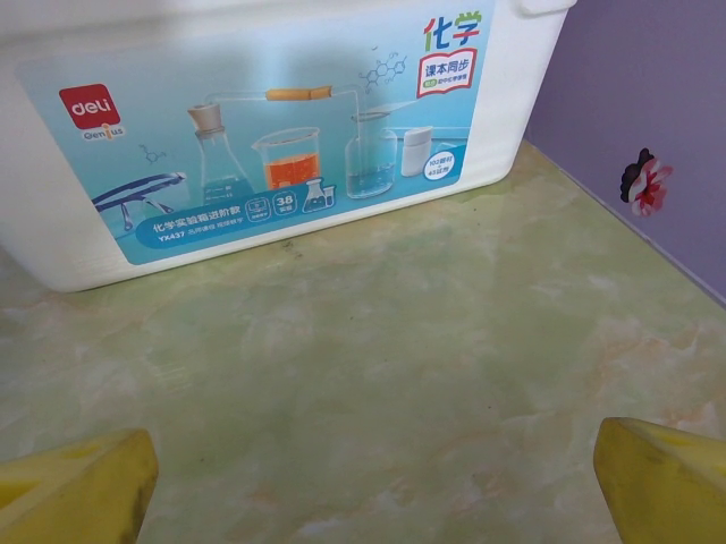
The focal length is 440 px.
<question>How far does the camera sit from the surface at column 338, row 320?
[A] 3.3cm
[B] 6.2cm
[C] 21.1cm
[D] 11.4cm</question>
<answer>C</answer>
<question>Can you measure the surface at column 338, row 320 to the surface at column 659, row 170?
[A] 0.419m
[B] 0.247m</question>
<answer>B</answer>
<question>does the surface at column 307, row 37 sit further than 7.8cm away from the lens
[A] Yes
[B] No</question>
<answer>A</answer>
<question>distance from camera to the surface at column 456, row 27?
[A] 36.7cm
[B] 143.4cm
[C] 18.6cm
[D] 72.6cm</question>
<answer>C</answer>
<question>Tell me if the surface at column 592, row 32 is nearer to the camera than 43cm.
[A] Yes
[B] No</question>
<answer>A</answer>
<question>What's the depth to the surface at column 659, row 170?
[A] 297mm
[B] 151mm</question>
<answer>A</answer>
